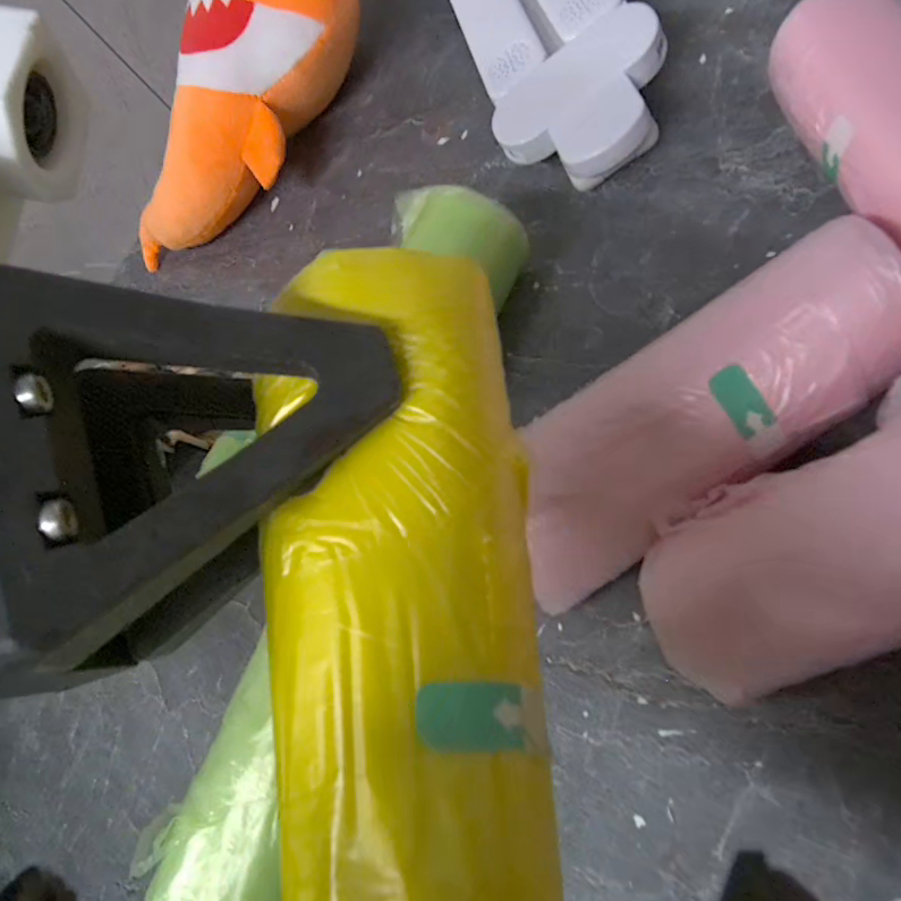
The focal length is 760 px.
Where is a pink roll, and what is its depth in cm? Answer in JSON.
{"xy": [805, 340], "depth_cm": 20.9}
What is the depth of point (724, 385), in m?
0.217
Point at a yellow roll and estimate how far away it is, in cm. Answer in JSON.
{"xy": [419, 826], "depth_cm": 12.0}
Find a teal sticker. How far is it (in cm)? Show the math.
Location: (472, 717)
Endpoints: (416, 717), (525, 717)
Apparent size = 525 − 416 = 109 px
Real size ≈ 1.9 cm
Depth = focal length × real size / apparent size = 760 × 1.9 / 109 = 13.2 cm
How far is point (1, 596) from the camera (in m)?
0.113
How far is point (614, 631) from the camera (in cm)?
25.3
